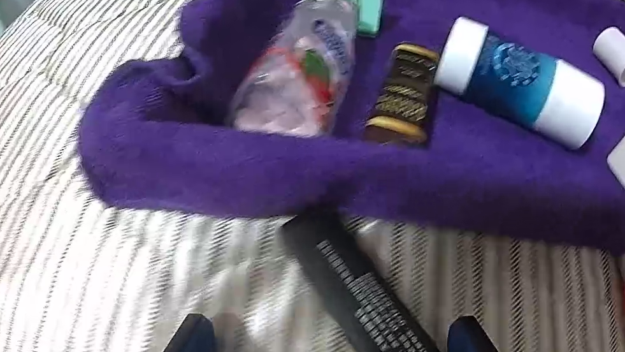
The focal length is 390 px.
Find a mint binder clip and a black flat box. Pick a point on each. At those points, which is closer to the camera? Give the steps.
Mint binder clip: at (368, 0), depth ≈ 18.1 cm
Black flat box: at (374, 325), depth ≈ 11.1 cm
Depths: 11.1 < 18.1
Answer: black flat box
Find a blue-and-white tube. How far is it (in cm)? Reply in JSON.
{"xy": [521, 83], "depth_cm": 14.0}
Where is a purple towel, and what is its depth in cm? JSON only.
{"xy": [222, 166], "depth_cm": 11.1}
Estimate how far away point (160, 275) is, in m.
0.126
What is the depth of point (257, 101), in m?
0.126
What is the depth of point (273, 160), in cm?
10.9
